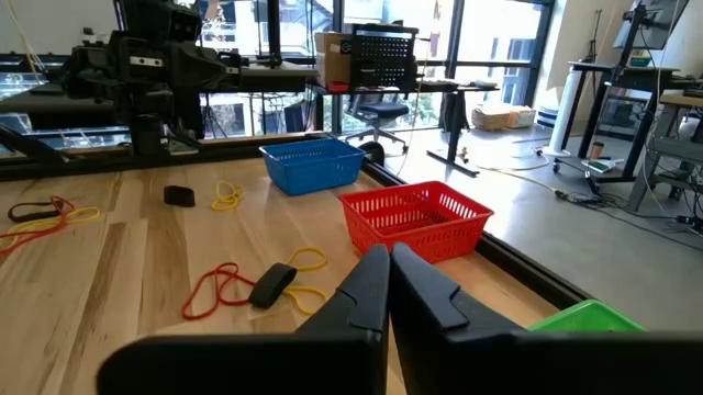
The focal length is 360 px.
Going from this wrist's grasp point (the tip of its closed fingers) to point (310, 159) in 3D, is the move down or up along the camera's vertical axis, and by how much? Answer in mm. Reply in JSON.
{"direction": "up", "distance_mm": 90}

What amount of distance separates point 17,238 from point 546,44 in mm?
5240

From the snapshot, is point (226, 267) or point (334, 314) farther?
point (226, 267)

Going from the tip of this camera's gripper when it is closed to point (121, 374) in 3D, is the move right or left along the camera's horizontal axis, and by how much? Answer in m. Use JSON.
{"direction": "left", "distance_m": 0.034}

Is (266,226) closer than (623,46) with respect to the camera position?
Yes

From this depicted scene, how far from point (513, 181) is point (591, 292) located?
1.525 m

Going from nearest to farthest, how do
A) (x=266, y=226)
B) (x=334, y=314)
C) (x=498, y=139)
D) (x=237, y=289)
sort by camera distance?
(x=334, y=314), (x=237, y=289), (x=266, y=226), (x=498, y=139)

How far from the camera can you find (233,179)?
2.048ft

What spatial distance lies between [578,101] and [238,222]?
3.866 metres

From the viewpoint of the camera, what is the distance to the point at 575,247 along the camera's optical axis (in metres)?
2.135

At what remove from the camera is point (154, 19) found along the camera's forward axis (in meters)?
0.525

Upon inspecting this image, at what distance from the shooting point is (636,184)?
105.46 inches

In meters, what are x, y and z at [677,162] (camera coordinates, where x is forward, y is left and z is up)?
(2.738, -2.472, 0.271)

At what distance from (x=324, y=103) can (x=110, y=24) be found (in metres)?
1.347

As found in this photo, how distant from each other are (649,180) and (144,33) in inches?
129.76

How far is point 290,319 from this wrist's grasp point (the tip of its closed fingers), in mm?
239

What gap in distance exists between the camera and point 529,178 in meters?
3.197

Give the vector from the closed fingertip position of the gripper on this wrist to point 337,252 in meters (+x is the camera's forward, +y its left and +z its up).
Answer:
(0.313, 0.035, -0.047)

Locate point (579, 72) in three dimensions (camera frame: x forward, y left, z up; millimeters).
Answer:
(3315, -2072, 1173)

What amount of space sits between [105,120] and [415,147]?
319.5 cm

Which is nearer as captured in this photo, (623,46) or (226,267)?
(226,267)

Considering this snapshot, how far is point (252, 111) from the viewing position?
3.003 metres

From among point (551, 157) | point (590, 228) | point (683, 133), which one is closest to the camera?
point (590, 228)

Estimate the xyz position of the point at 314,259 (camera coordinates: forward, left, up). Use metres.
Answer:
(0.408, 0.050, -0.070)

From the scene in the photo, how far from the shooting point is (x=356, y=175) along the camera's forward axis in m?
0.617

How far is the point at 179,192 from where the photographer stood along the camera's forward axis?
520 mm

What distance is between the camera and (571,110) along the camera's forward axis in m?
3.469
